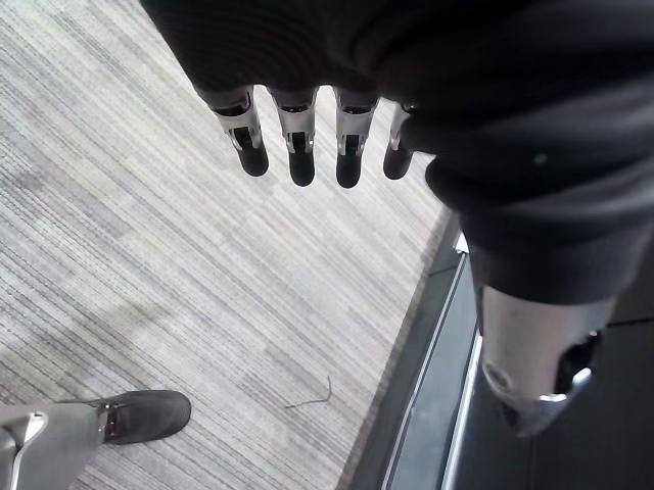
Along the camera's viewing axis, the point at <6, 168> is 42 centimetres out.
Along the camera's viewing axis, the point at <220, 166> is 56 centimetres out.
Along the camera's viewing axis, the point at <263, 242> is 55 centimetres out.
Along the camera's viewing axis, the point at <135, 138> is 51 centimetres out.
